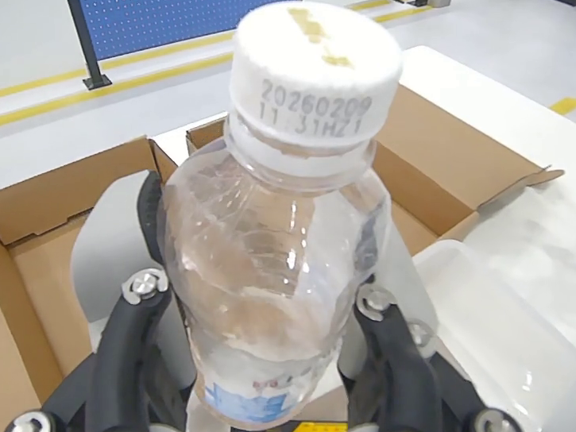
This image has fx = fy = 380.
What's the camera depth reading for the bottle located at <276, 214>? 9.0 cm
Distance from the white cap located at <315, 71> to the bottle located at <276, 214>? 3.5 cm
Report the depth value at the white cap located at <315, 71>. 6.7 cm
